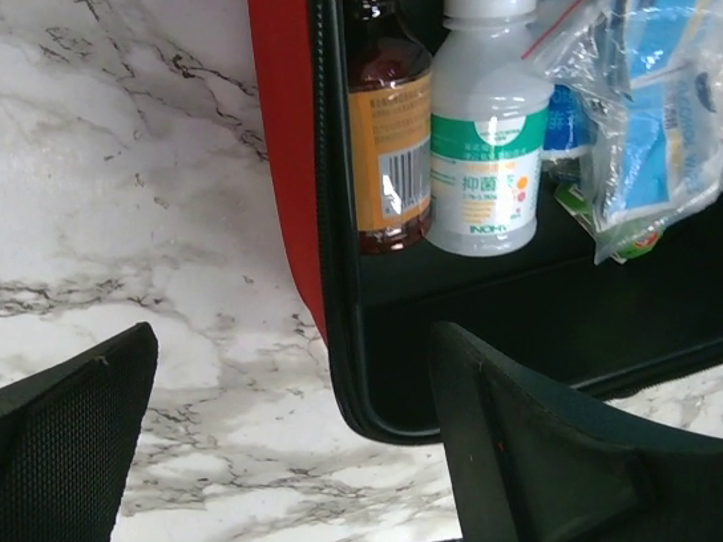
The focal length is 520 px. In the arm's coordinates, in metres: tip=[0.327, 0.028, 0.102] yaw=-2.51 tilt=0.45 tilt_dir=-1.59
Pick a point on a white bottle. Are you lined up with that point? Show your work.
White bottle: at (491, 98)
Going straight down, the gripper lands at: (241, 214)
Gap right in the picture ≈ 0.076 m
Gap up in the picture ≈ 0.053 m
Picture right, in the arm's axes = (cos(yaw), sin(yaw)) = (cos(-2.51), sin(-2.51)) = (-0.807, -0.590)
Picture up, in the arm's axes = (-sin(yaw), cos(yaw)) = (0.590, -0.807)
Move = gap right × picture right + gap up × picture up = 0.076 × (-0.807, -0.590) + 0.053 × (0.590, -0.807) = (-0.030, -0.088) m
New position = tip + move = (0.327, 0.028) + (-0.030, -0.088) = (0.297, -0.060) m
Length of the move = √((-0.030)² + (-0.088)²) = 0.093 m
Lined up (within 0.02 m)? 0.093 ≥ 0.02, so no
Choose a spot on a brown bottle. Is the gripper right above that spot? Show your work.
Brown bottle: at (387, 61)
Going straight down, the gripper lands at: (241, 214)
Gap right in the picture ≈ 0.040 m
Gap up in the picture ≈ 0.066 m
Picture right, in the arm's axes = (cos(yaw), sin(yaw)) = (cos(-2.51), sin(-2.51)) = (-0.807, -0.590)
Picture up, in the arm's axes = (-sin(yaw), cos(yaw)) = (0.590, -0.807)
Move = gap right × picture right + gap up × picture up = 0.040 × (-0.807, -0.590) + 0.066 × (0.590, -0.807) = (0.007, -0.077) m
New position = tip + move = (0.327, 0.028) + (0.007, -0.077) = (0.334, -0.049) m
Length of the move = √(0.007² + (-0.077)²) = 0.077 m
Lined up (within 0.02 m)? 0.077 ≥ 0.02, so no
